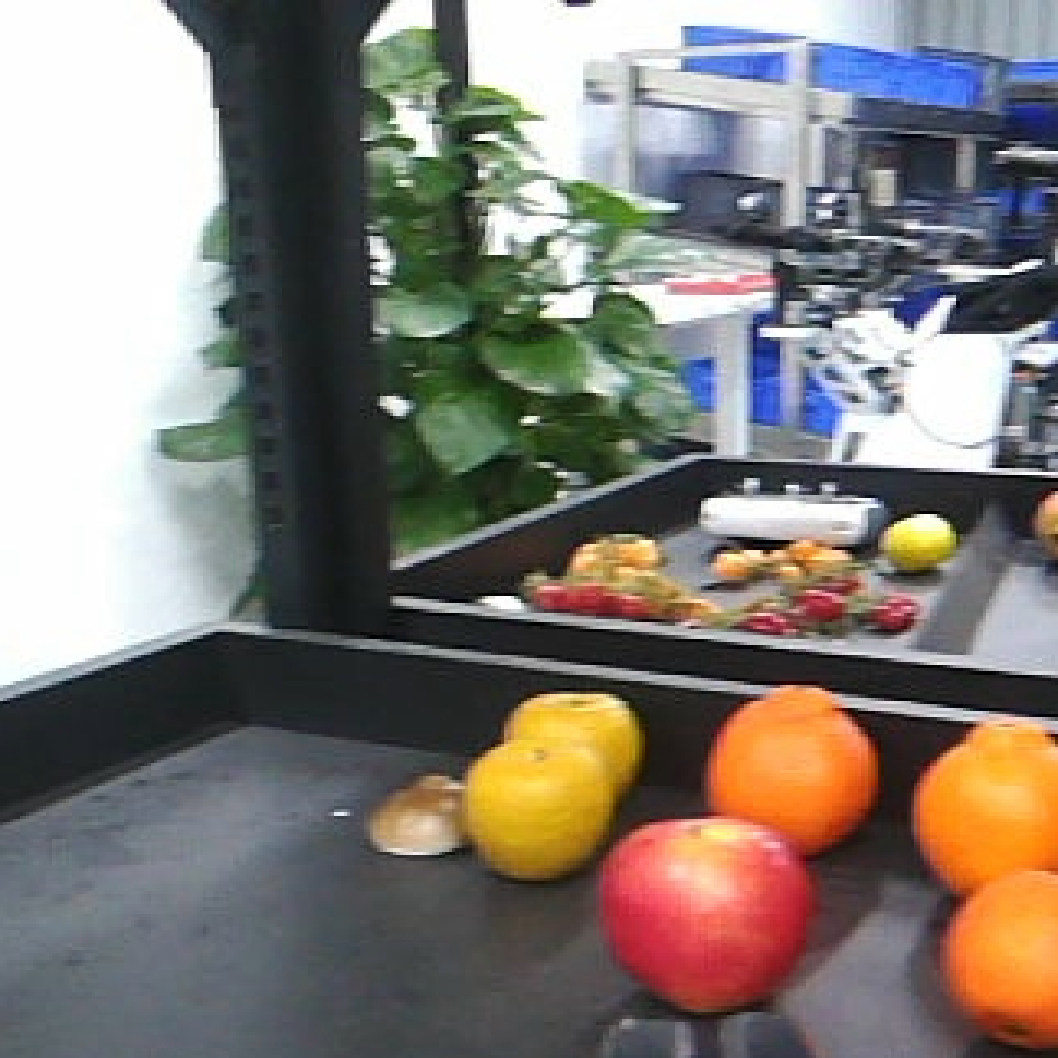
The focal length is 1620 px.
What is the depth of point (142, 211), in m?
2.625
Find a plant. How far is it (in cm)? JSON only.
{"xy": [529, 378], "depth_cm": 246.3}
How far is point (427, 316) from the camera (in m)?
2.488
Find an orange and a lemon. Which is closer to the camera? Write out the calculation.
Orange: at (1033, 948), depth ~ 69.2 cm
Lemon: at (538, 800), depth ~ 88.1 cm
Depths: 69.2 < 88.1
Closer: orange
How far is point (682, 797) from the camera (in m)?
1.016
